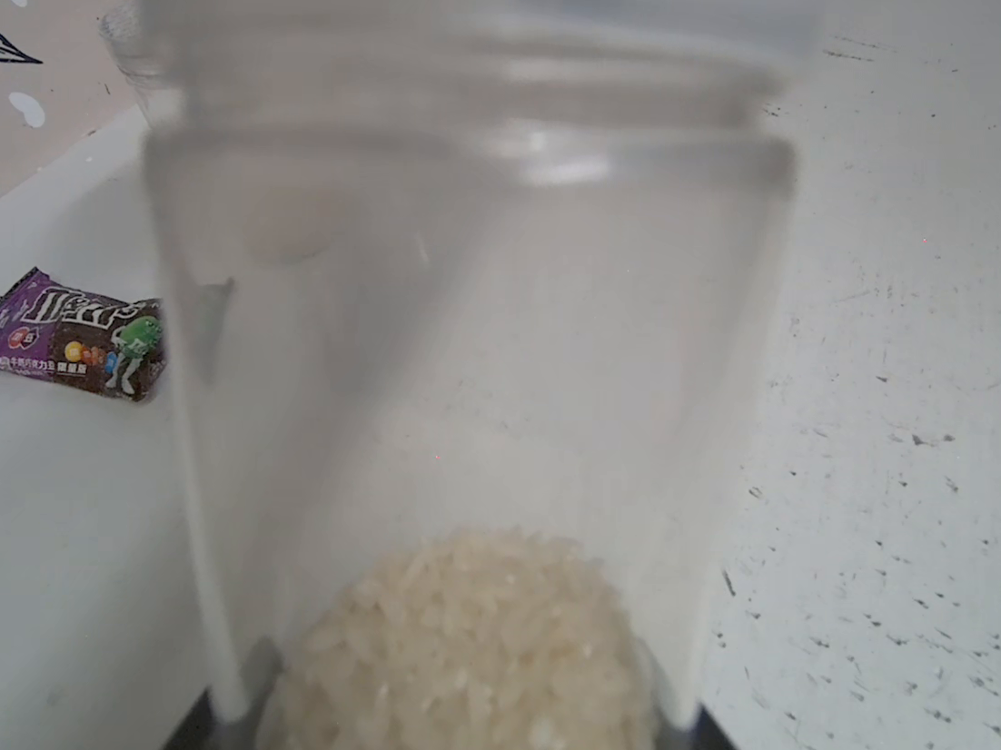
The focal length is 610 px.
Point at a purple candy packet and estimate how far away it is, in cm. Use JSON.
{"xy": [80, 339], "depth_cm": 29.1}
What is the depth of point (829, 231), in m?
0.288
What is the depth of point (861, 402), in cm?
22.8
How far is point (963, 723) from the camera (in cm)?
16.4
